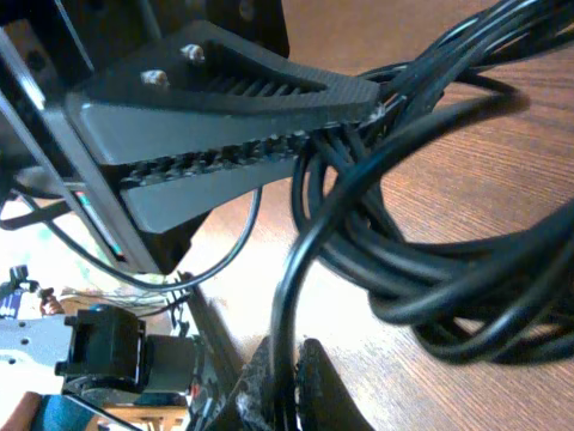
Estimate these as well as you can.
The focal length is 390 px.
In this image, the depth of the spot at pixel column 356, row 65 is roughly 0.392m.
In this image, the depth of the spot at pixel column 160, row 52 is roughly 0.122m.
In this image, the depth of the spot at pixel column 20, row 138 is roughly 0.116m.
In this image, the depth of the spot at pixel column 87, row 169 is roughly 0.115m.
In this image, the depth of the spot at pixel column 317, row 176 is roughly 0.108m.
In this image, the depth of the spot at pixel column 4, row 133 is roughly 0.131m.
